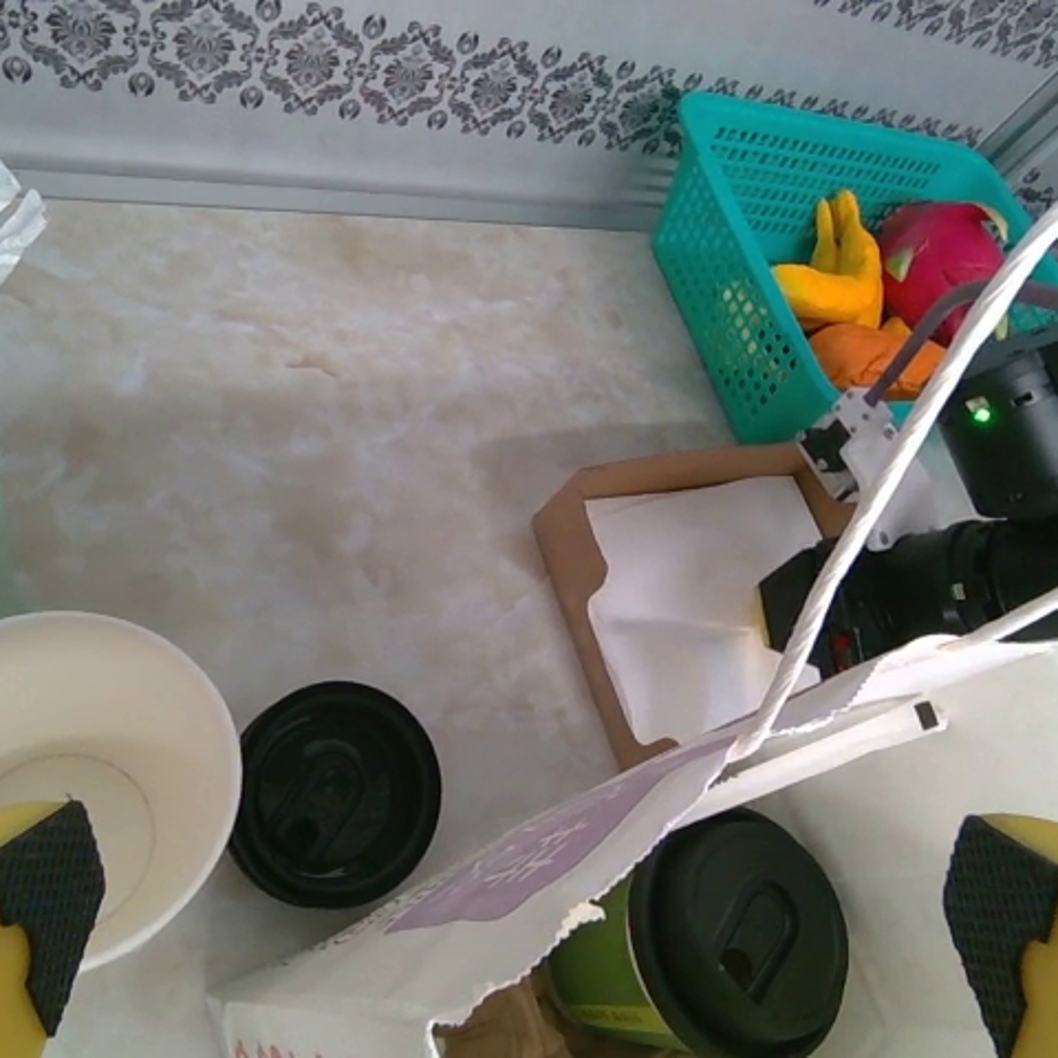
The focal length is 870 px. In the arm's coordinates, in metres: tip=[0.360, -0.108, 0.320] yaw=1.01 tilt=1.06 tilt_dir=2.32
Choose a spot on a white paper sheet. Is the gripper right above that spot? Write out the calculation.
White paper sheet: at (675, 616)
Where the gripper would land: (186, 995)
Offset right in the picture: about 0.235 m
Offset up in the picture: about 0.207 m
Picture right, in the arm's axes = (cos(yaw), sin(yaw)) = (cos(1.01), sin(1.01)) = (0.532, 0.847)
Picture up, in the arm's axes = (-sin(yaw), cos(yaw)) = (-0.847, 0.532)
Move = offset right * picture right + offset up * picture up = 0.235 * (0.532, 0.847) + 0.207 * (-0.847, 0.532) = (-0.050, 0.309) m
Goal = tip + move = (0.360, -0.108) + (-0.050, 0.309) = (0.310, 0.201) m
Length of the move = sqrt((-0.050)^2 + 0.309^2) = 0.313 m
Lined up (within 0.02 m)? 0.313 >= 0.02, so no
